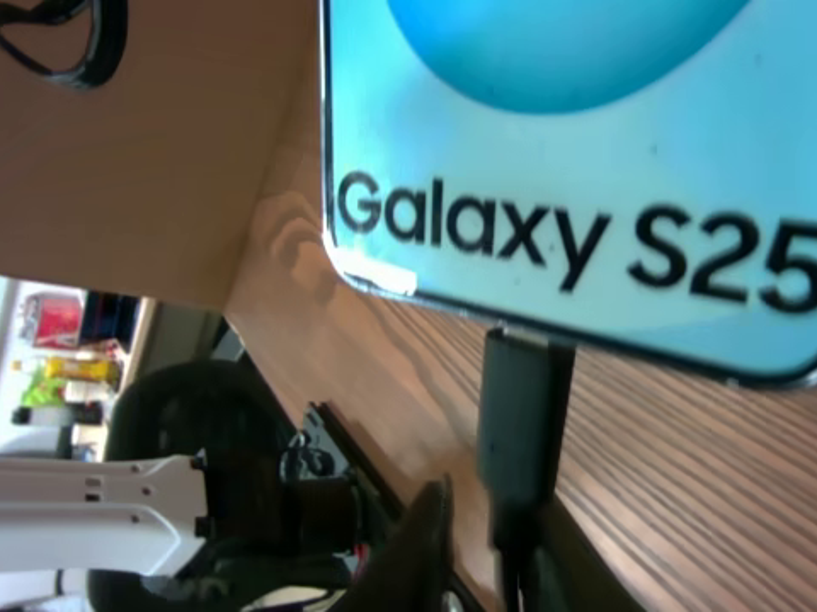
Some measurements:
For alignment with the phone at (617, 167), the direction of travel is right.
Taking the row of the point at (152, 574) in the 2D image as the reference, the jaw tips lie above it.
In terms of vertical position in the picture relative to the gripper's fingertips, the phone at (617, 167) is further up.
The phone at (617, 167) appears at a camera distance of 6cm.
